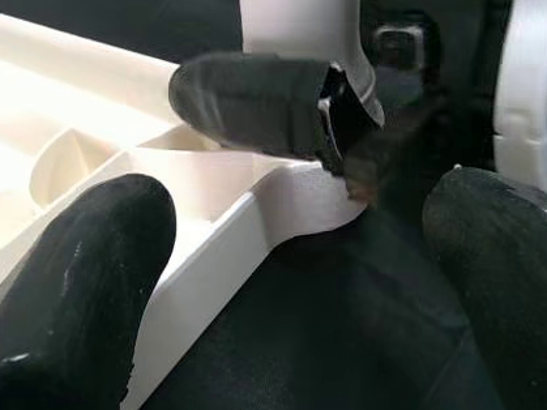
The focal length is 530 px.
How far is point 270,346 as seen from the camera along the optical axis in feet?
0.501

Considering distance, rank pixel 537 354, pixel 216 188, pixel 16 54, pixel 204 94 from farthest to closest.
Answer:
pixel 16 54, pixel 216 188, pixel 204 94, pixel 537 354

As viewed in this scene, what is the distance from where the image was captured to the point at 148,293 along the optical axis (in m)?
0.088

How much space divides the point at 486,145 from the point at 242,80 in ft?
0.188

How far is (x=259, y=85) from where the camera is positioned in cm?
11.9

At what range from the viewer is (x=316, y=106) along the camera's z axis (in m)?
0.108

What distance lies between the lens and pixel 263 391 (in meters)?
0.144

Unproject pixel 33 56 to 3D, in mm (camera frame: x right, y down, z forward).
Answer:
(-114, -70, 243)

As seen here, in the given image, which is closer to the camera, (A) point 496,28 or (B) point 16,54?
(A) point 496,28

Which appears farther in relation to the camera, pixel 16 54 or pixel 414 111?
pixel 16 54

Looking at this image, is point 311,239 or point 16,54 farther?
point 16,54

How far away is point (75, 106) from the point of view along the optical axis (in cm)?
22.6

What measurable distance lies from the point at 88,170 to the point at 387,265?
10.7cm

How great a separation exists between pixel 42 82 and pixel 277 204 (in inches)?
5.83

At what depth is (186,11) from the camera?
1.006 feet

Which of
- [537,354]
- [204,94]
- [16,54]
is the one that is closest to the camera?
[537,354]

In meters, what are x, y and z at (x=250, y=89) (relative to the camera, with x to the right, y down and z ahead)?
(-0.005, -0.027, 0.121)

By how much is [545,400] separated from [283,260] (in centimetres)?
11.0

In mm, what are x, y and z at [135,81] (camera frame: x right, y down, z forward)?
(-56, -50, 212)

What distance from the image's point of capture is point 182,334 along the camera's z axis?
144 mm

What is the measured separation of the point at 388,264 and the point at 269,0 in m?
0.088

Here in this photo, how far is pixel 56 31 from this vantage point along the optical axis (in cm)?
23.3

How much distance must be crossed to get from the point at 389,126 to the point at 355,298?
63 millimetres
